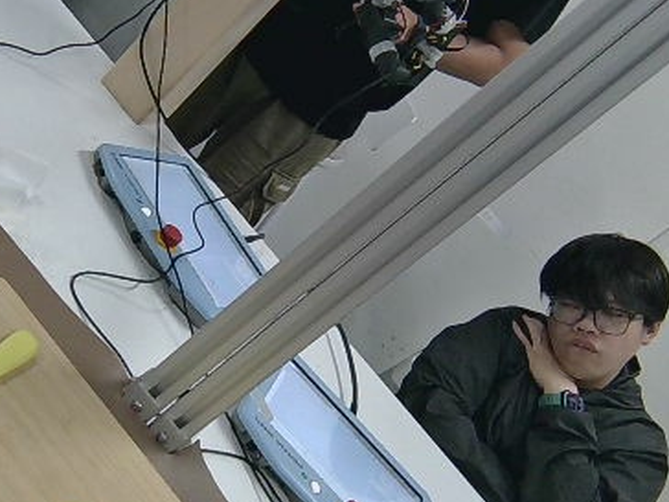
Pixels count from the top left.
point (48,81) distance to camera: 117 cm
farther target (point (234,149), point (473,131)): Point (234,149)
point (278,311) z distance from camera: 62 cm
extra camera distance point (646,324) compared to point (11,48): 36 cm
